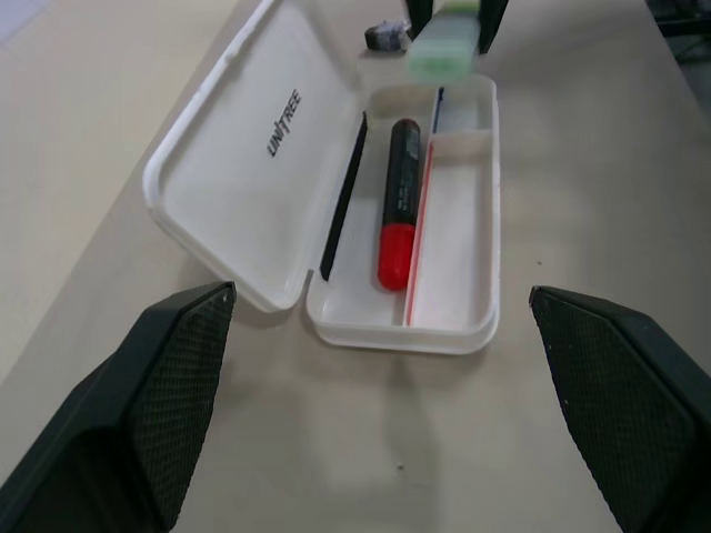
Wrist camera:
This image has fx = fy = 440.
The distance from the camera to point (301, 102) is 25.0 cm.
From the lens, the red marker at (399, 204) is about 24.0 cm away.
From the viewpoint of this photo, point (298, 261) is 23.6 cm away.
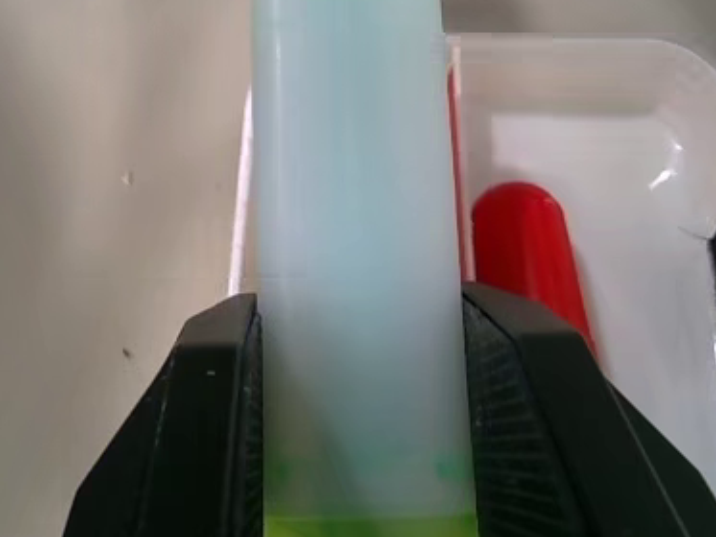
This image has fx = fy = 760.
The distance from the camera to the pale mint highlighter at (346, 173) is 9.3 cm.
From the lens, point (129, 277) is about 16.3 cm away.
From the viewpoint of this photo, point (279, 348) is 8.7 cm away.
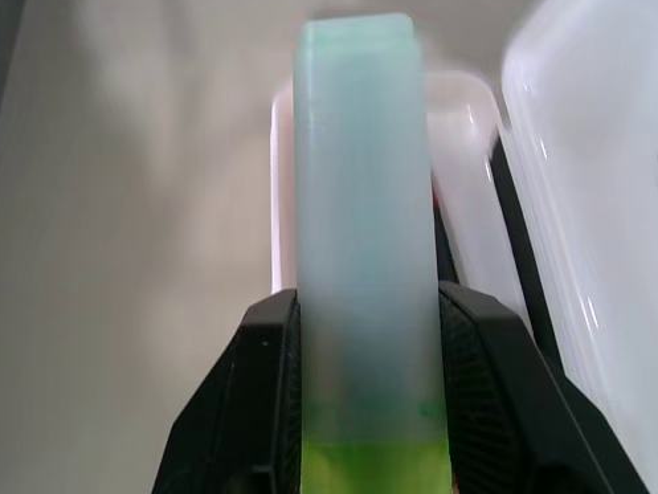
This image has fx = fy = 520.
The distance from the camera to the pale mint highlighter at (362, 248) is 9.1 cm.
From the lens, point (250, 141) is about 23.4 cm away.
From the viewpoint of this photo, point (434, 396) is 8.5 cm away.
